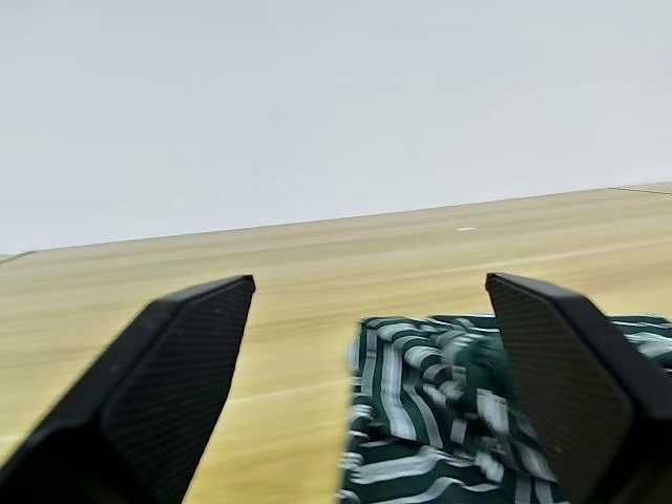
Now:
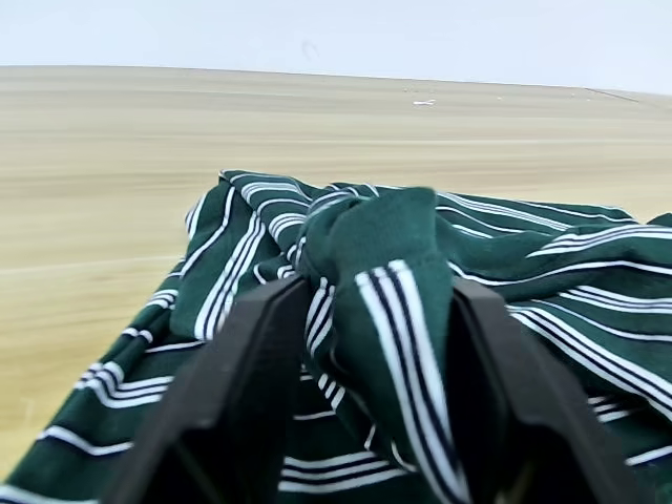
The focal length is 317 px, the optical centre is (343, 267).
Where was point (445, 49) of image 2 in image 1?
[475, 183]
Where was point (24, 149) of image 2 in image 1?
hidden
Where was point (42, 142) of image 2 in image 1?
hidden
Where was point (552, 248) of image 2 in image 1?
hidden
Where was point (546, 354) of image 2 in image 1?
on the gripper
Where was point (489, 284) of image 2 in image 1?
hidden
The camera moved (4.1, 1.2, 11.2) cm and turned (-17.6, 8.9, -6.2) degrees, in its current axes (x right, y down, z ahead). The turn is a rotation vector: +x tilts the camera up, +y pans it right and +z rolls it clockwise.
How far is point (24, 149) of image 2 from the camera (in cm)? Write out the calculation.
Match in image 1: hidden, so can't triangulate
Depth by eye ≈ 26.4 cm
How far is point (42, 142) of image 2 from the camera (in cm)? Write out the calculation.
Match in image 1: hidden, so can't triangulate
Depth by eye ≈ 27.6 cm
